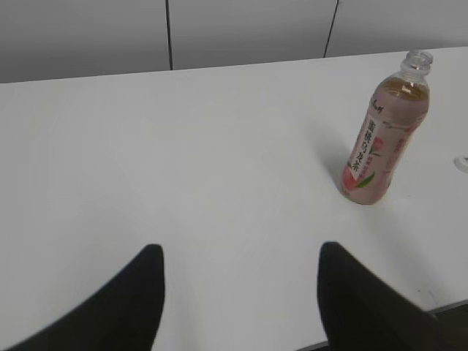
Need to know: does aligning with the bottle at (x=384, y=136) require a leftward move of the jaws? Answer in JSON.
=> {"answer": false}
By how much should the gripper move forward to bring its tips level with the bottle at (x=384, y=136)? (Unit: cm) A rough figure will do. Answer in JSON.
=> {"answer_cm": 31}
